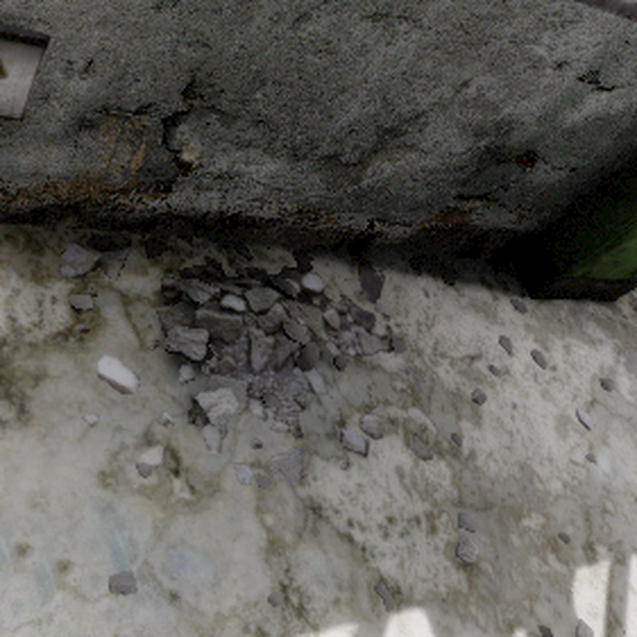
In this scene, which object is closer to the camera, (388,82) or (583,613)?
(388,82)

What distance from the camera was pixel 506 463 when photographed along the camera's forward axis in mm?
6278

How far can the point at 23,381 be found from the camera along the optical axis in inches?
166

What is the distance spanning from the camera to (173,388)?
190 inches

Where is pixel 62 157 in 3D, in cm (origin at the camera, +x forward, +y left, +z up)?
(442, 165, 104)

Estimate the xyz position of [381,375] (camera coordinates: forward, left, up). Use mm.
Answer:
(6035, -453, -450)

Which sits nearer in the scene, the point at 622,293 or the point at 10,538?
the point at 10,538

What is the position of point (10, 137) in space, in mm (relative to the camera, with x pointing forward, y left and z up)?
(4111, 1874, 1103)

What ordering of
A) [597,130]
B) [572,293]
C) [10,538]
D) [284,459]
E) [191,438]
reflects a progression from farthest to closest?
[572,293]
[597,130]
[284,459]
[191,438]
[10,538]

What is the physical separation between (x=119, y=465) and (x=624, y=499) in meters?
4.59

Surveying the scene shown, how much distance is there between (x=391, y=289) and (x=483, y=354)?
103 cm

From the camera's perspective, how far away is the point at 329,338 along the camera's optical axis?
5909 millimetres

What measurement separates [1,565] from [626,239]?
6206mm

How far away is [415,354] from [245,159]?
7.62 feet

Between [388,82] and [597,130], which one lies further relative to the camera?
[597,130]

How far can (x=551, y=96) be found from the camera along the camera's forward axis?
5.80 meters

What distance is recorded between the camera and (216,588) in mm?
4242

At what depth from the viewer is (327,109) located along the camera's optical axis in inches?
196

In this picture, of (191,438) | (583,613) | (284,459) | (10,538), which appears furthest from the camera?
(583,613)

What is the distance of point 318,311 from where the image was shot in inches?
237

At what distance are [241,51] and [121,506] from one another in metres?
2.78

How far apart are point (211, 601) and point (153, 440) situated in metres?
1.02

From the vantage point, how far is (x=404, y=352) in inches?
250
